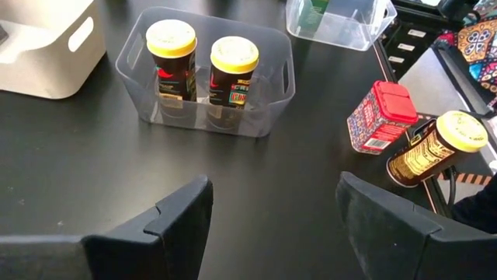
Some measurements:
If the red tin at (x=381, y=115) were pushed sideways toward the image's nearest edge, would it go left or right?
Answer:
right
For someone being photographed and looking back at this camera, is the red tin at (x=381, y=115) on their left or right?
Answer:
left
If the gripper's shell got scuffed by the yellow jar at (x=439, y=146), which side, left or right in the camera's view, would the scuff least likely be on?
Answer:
left
